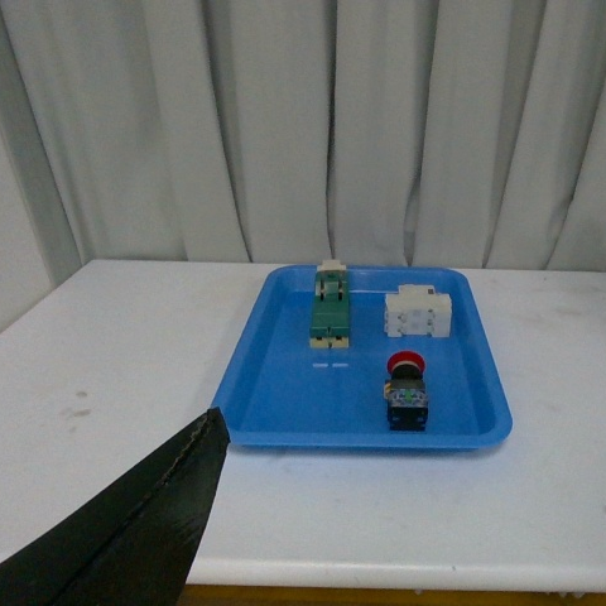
<question>distance gripper fingertips→the blue tray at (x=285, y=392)? Round it.</question>
<answer>approx. 42 cm</answer>
